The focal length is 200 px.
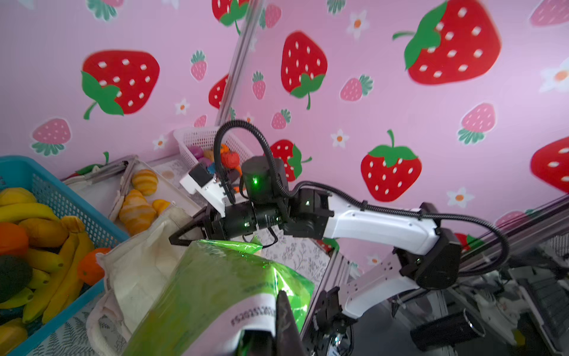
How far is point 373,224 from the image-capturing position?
0.332 meters

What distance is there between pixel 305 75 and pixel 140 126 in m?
0.562

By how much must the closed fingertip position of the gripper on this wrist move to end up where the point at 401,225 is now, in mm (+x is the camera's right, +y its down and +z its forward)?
(207, 10, 233)

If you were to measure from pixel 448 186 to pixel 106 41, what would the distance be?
949mm

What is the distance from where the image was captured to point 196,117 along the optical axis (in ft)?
2.639

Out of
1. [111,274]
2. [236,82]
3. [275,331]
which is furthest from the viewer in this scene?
[236,82]

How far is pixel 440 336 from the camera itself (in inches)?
25.76

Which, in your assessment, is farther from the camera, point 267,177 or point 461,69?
point 461,69

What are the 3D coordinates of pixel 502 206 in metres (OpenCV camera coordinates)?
(0.614, 0.050, 0.537)

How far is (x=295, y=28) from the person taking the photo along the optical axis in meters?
0.647

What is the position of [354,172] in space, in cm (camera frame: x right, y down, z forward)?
(27.9, -4.6, 70.4)

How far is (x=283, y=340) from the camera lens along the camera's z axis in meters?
0.064

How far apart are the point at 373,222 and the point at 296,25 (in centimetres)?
63.4

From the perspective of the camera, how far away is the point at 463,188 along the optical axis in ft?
1.860

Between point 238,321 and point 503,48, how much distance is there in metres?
0.720

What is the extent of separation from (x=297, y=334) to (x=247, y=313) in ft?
0.060

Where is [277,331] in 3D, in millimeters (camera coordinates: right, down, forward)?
(1, 46, 68)

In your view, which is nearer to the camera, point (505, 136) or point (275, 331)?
point (275, 331)

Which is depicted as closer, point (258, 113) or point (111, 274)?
point (111, 274)

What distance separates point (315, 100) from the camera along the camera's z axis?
68.9cm

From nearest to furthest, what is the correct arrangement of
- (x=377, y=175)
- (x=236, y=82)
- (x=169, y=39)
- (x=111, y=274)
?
1. (x=111, y=274)
2. (x=169, y=39)
3. (x=377, y=175)
4. (x=236, y=82)

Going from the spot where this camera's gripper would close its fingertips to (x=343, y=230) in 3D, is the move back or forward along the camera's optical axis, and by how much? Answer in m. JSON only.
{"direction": "forward", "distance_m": 0.251}

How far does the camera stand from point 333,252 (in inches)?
32.87

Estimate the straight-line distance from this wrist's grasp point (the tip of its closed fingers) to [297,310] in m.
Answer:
0.025

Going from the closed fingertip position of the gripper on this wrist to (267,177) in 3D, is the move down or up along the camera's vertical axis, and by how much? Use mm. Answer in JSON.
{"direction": "up", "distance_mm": 63}

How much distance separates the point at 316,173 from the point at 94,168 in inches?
27.71

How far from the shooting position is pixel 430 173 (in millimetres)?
594
